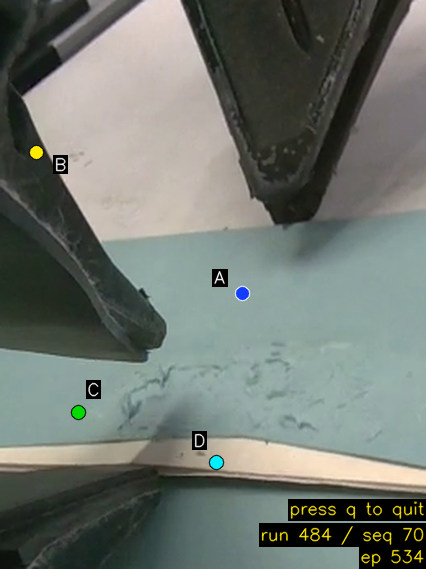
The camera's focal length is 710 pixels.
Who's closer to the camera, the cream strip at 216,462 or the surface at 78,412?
the cream strip at 216,462

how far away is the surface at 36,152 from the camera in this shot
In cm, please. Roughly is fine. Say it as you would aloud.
nine centimetres

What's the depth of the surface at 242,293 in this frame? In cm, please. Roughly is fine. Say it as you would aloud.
nineteen centimetres

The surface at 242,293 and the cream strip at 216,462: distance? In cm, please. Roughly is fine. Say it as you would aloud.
six centimetres

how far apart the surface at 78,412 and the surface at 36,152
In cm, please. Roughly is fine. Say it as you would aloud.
ten centimetres

